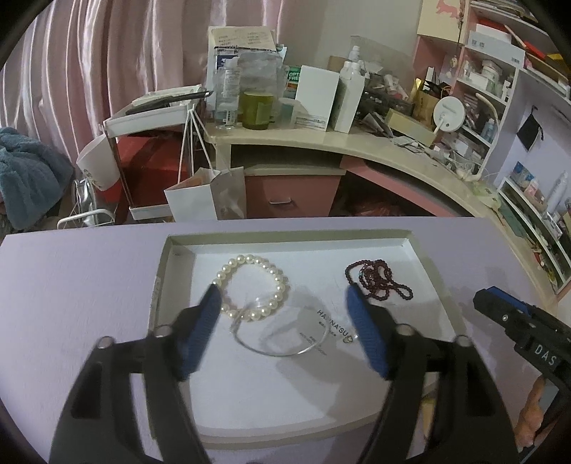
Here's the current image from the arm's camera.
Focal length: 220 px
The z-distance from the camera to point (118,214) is 49.3 cm.
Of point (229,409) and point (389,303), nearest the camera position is point (229,409).
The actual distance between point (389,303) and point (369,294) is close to 2.6 cm.
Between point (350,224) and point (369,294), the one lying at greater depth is point (350,224).
